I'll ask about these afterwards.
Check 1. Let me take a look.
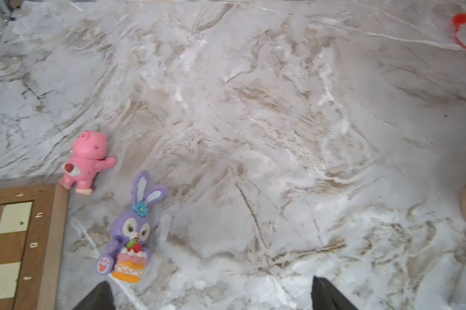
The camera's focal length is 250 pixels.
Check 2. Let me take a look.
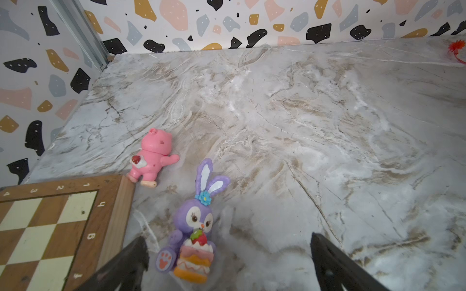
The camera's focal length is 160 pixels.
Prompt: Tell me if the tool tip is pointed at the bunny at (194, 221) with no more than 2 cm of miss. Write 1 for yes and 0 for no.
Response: 0

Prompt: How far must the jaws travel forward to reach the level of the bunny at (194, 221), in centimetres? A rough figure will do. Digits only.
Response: 4

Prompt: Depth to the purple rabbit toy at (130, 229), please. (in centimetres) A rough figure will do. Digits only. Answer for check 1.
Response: 23

